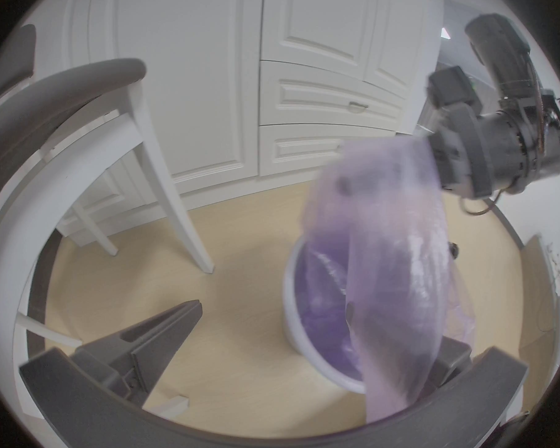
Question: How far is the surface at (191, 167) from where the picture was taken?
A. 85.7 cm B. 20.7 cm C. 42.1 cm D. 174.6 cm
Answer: C

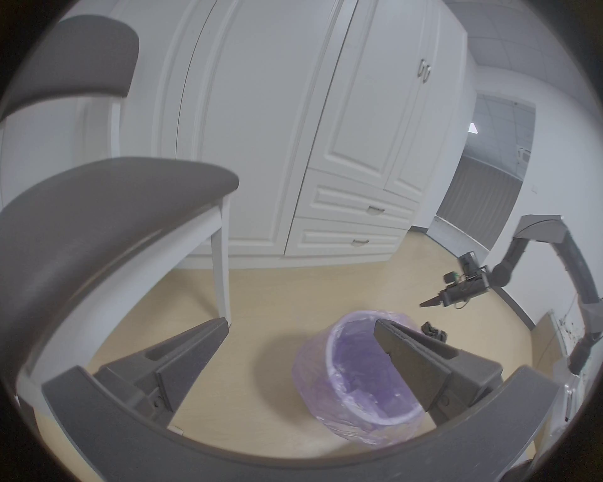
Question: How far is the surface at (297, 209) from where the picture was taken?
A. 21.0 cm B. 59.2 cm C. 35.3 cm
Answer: B

